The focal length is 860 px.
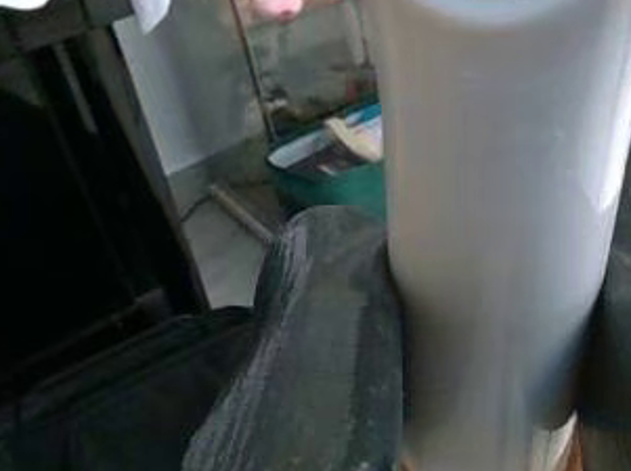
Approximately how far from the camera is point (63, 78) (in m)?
1.01

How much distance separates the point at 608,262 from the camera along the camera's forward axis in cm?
8.0

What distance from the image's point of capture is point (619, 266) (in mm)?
79

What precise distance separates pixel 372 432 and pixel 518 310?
0.02 metres

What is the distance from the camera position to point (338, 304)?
0.08 metres

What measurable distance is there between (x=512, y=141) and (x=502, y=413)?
0.110 ft

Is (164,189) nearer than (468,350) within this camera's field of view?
No

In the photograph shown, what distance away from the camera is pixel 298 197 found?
1.19 metres

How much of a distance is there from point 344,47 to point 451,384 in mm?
1355

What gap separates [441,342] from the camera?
0.270 feet

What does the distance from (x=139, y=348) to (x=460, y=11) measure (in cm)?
99.6

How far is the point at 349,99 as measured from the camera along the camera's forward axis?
1.43m

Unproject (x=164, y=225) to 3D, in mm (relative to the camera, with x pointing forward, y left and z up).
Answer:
(1007, 170, 14)

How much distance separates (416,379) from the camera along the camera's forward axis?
0.09 meters

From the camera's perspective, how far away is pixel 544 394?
0.275ft

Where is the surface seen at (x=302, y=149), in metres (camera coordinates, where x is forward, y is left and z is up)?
(1.240, 0.016, 0.127)

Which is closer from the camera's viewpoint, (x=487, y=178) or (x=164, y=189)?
(x=487, y=178)

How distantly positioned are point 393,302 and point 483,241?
0.040ft

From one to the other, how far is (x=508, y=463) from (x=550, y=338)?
2.1cm

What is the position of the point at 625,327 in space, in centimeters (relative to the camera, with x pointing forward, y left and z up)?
(7.2, -2.7, -0.8)
